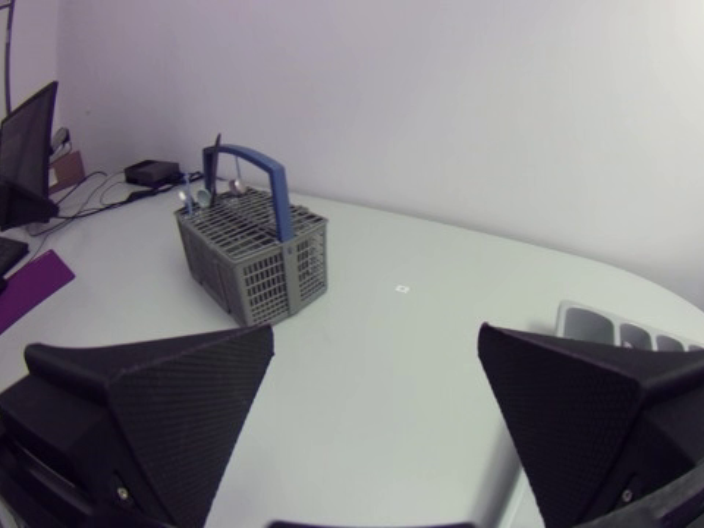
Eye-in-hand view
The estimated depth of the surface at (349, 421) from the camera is 12.5 in.
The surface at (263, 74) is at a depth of 29.2 in.
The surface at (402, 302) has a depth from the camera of 19.0 in.
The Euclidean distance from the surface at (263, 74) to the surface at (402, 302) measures 26.7 in.
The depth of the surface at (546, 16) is 16.2 in.
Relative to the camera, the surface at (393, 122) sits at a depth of 26.2 in.
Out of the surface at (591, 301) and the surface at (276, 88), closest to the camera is the surface at (591, 301).
